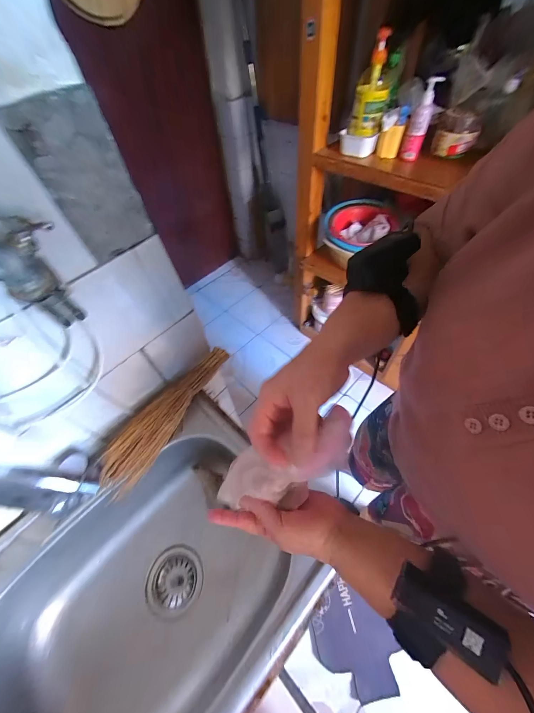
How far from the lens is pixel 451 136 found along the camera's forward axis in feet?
2.411

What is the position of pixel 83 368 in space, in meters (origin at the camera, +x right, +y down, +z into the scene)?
(-0.270, 0.018, 0.392)

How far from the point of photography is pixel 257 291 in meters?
1.718

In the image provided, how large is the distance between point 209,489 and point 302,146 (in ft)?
4.107

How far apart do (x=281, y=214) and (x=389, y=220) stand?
740mm

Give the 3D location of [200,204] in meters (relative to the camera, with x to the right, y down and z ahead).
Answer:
(-0.395, -0.897, 1.567)

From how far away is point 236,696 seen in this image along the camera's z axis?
32.7 centimetres

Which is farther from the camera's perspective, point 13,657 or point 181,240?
point 181,240

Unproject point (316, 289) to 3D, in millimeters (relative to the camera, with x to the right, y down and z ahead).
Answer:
(229, -316, 1263)

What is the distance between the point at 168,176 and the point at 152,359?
139.3cm

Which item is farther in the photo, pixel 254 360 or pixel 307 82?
pixel 254 360

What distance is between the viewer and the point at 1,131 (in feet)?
0.720

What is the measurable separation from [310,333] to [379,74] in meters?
0.979

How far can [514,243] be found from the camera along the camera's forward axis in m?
0.189

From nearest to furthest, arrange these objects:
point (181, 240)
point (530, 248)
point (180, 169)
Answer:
1. point (530, 248)
2. point (180, 169)
3. point (181, 240)

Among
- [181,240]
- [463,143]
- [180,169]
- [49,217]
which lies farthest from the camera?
[181,240]

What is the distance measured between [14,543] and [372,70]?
129.4cm

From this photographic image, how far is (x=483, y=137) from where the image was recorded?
2.420 ft

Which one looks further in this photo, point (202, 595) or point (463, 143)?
point (463, 143)

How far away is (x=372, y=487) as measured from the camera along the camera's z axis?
0.924 m

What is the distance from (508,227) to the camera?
192 mm

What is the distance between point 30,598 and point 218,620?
31.7 centimetres

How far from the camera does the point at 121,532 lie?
0.545m
